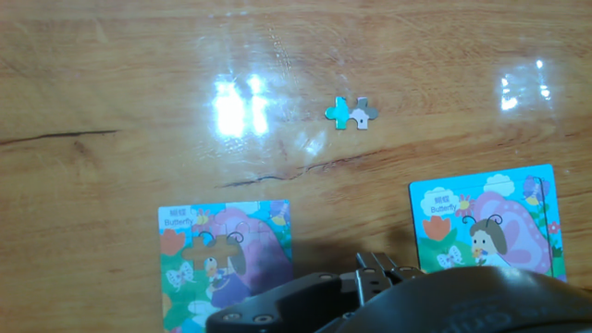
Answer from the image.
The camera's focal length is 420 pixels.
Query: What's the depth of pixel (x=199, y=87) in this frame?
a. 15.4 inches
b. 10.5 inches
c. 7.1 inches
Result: a
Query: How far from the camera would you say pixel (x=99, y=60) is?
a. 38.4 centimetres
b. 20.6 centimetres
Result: a
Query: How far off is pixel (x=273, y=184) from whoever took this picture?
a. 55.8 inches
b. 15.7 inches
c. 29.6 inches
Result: b
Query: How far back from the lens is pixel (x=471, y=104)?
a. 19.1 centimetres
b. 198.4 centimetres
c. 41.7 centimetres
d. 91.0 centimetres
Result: c
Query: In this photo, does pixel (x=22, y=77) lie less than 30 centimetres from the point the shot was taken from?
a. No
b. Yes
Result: a
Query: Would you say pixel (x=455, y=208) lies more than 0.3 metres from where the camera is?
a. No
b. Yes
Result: b
